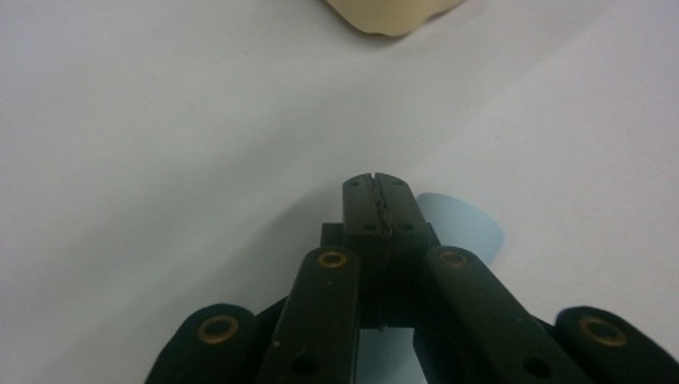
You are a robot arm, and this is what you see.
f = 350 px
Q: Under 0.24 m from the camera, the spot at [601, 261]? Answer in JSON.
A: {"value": true}
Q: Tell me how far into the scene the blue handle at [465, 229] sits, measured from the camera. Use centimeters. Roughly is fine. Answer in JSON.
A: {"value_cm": 11}
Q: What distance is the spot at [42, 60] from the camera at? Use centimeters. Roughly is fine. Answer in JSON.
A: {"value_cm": 14}
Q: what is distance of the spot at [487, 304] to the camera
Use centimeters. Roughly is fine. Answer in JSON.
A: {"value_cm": 6}
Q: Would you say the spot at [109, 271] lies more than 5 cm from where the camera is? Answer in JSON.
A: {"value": true}
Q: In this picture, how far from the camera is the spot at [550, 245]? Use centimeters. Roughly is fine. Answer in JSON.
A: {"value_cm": 13}
